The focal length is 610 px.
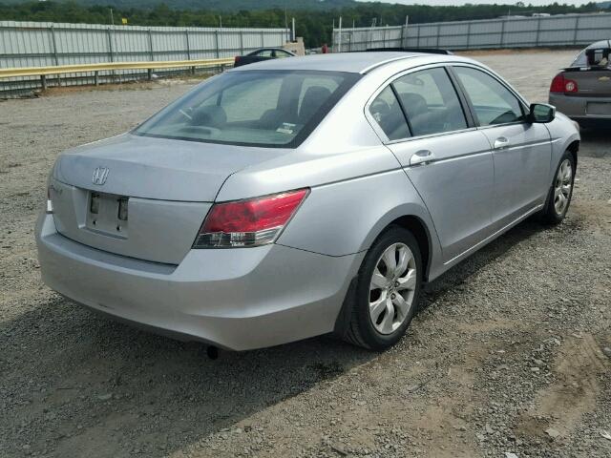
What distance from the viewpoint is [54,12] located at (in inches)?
1618

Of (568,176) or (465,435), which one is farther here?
(568,176)

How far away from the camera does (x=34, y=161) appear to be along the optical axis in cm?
885

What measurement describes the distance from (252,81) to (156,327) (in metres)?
1.86

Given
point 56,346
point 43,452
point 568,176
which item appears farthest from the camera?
point 568,176

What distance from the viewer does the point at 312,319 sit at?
3033 mm

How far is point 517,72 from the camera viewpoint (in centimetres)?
2606

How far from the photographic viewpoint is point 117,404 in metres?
3.08

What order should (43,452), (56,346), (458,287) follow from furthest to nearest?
(458,287), (56,346), (43,452)

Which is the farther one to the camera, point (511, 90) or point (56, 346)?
point (511, 90)

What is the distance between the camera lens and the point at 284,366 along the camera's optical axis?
3418 mm

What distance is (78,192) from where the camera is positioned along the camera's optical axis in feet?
10.3

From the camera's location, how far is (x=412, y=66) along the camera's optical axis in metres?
3.95

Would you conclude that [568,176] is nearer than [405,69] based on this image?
No

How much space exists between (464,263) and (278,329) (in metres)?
2.48

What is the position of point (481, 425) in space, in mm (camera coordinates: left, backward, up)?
(-829, -2879, -923)

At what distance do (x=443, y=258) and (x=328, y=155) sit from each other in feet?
4.07

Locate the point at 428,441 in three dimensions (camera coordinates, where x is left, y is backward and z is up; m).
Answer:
(-0.56, -2.78, -0.96)

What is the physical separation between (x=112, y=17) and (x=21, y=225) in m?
30.7

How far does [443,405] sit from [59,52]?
73.7ft

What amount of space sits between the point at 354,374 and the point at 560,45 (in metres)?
52.6

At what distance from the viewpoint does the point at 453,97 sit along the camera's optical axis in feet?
13.9

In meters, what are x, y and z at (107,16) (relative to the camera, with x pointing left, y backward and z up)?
(12.67, -39.12, 13.59)
